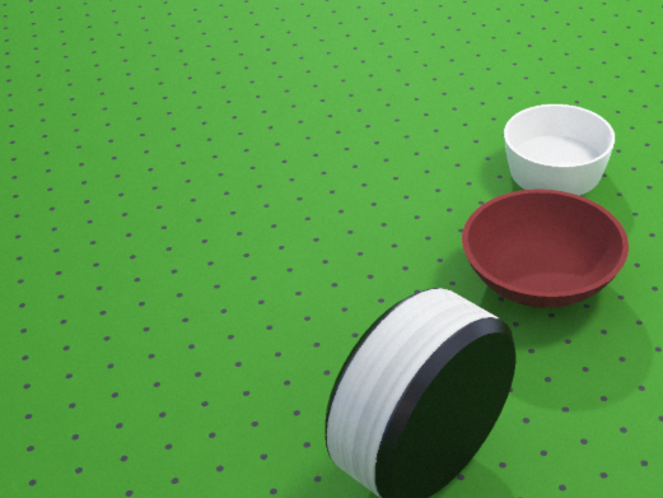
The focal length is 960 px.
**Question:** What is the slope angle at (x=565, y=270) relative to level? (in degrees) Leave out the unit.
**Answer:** 0

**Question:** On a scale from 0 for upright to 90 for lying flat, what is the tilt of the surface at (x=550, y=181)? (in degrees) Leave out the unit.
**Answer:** 11

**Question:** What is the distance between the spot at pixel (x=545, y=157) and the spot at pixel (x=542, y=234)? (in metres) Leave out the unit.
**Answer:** 0.07

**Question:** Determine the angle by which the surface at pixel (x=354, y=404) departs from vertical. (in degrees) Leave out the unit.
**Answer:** 34

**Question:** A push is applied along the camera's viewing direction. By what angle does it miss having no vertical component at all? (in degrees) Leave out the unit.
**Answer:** 40

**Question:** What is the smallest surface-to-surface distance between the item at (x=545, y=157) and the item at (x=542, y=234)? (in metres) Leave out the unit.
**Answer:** 0.02

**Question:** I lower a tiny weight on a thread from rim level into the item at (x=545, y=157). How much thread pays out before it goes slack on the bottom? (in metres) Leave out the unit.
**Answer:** 0.02

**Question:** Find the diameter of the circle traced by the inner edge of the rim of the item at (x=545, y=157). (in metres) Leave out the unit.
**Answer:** 0.06

